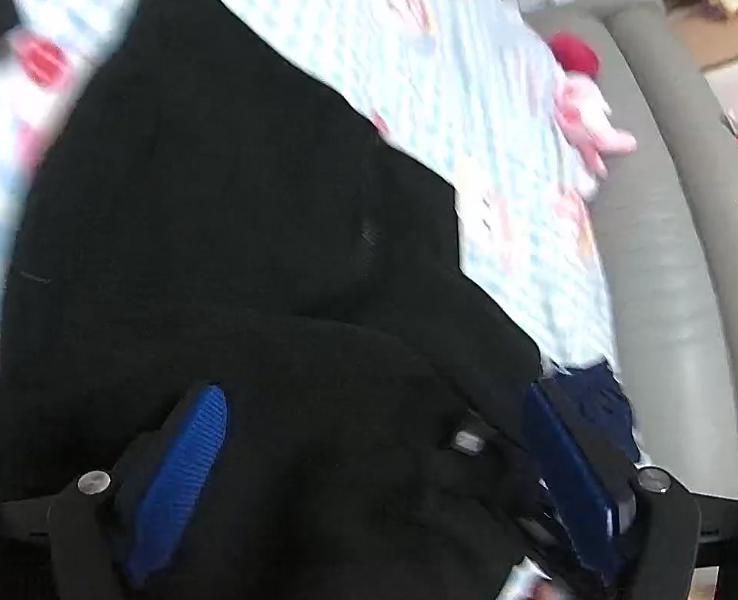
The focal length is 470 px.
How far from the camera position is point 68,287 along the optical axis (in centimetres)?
18.1

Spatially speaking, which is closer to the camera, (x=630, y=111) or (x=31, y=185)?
(x=31, y=185)

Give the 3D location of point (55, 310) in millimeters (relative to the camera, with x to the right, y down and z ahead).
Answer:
(-137, 7, 173)

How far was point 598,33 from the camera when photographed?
101.8cm

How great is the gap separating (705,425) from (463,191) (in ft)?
2.328

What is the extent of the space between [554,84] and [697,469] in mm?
842

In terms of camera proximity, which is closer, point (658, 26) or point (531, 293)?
point (531, 293)

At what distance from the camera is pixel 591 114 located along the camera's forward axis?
0.813 meters

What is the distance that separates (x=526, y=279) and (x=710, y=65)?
106.7cm

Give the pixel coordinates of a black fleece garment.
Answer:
(244,228)

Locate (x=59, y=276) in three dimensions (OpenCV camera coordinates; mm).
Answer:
(-139, -8, 179)

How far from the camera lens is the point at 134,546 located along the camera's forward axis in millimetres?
64

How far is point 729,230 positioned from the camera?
788 mm

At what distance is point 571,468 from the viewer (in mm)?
83

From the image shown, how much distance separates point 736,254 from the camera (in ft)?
2.533

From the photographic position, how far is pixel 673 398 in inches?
30.37

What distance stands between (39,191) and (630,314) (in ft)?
3.136
